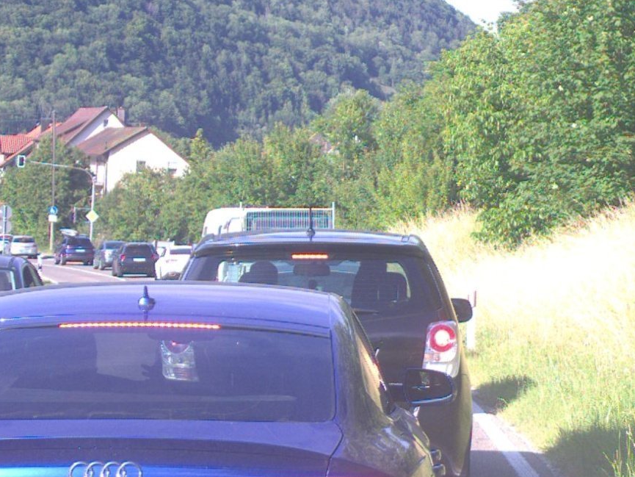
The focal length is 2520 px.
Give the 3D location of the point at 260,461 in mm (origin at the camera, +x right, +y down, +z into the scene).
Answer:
(-147, 570, 6476)

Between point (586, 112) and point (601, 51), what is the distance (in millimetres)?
1681

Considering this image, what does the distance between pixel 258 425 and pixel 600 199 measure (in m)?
50.6

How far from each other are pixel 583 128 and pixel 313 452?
50.3 meters

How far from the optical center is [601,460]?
17014 millimetres

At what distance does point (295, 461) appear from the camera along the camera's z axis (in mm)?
6599

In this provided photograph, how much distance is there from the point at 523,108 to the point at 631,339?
114 feet

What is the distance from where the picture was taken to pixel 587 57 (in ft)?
184

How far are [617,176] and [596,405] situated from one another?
119 feet

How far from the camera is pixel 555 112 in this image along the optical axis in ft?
187

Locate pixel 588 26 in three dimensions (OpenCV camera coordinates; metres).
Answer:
(6.20, -4.83, 57.47)

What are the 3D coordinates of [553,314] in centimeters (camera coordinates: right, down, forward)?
(337, 107, 3578)

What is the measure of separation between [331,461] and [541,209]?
192 ft

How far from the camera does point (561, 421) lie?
20.5m

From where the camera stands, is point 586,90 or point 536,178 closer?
point 586,90

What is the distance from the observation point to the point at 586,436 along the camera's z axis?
18.2 meters

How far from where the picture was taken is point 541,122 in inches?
2491

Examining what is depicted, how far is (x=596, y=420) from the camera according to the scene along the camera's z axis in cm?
1905

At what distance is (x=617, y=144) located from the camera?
5542 centimetres
